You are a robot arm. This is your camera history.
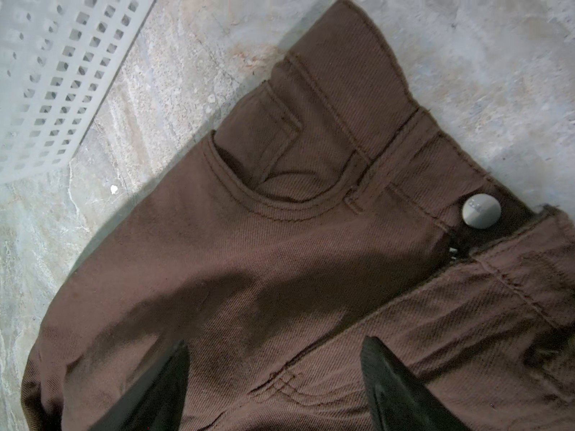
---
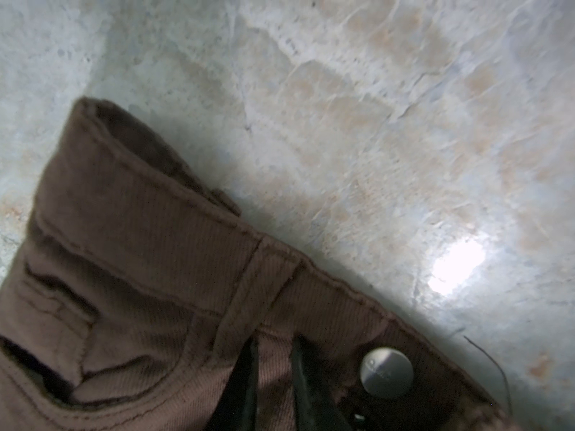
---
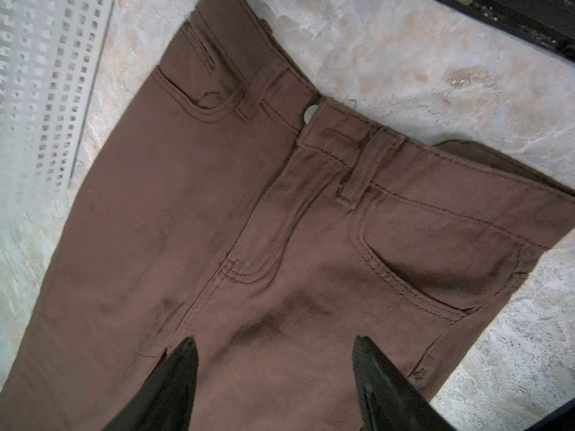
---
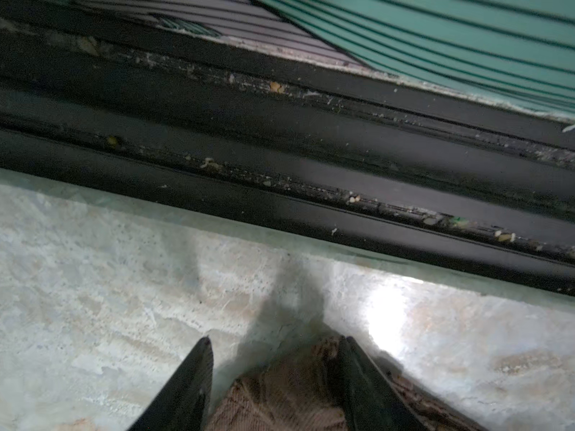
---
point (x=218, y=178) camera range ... 111 millimeters.
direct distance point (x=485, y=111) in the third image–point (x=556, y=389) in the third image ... 191 millimeters.
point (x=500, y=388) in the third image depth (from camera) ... 195 millimeters.
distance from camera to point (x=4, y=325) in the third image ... 431 millimeters.
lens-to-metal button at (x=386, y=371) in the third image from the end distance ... 85 millimeters.
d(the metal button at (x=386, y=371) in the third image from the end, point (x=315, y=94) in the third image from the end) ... 90 millimeters.
